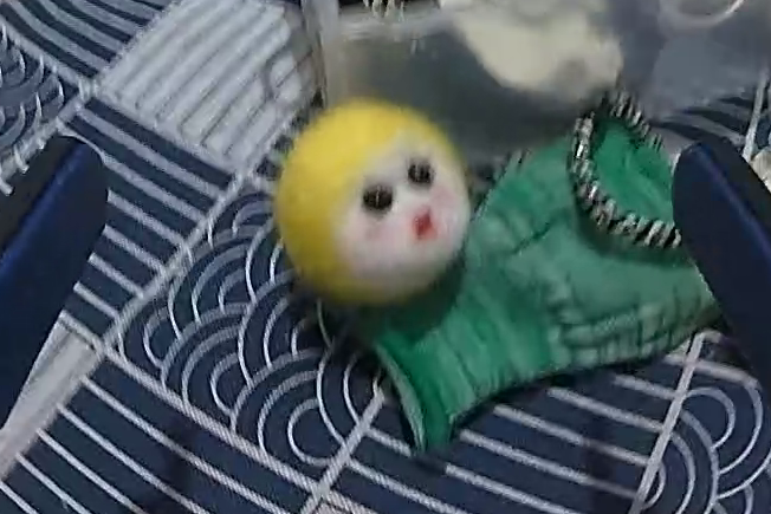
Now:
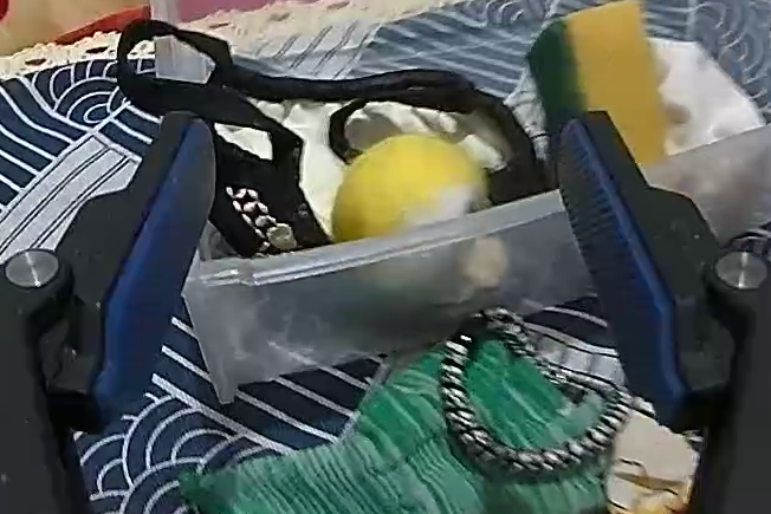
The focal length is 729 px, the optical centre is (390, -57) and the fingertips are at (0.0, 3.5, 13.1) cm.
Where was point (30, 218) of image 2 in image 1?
[148, 57]
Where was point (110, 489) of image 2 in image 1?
[232, 304]
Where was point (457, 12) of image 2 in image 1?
out of view
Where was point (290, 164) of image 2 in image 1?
out of view
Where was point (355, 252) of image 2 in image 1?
[483, 12]
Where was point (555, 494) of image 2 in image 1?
[685, 278]
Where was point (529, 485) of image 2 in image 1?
[659, 265]
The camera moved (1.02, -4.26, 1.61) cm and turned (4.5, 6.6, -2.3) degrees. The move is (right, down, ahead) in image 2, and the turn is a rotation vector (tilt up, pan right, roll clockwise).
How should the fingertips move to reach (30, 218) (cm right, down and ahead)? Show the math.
Match in image 1: (148, 57)
Lens distortion: too large to triangulate
Depth by eye ≈ 23.1 cm
Right of the camera ≈ -13.3 cm
Down from the camera ≈ 10.1 cm
Offset = (right, down, depth) − fingertips = (-13.3, 10.1, 23.1) − (0.0, 3.5, 13.1) = (-13.3, 6.6, 10.0) cm
Between the fingers? no
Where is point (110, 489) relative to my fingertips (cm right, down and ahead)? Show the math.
Match in image 1: (232, 304)
Lens distortion: too large to triangulate
Depth by eye ≈ 15.3 cm
Right of the camera ≈ -8.0 cm
Down from the camera ≈ 15.7 cm
Offset = (right, down, depth) − fingertips = (-8.0, 15.7, 15.3) − (0.0, 3.5, 13.1) = (-8.0, 12.2, 2.2) cm
Between the fingers? no
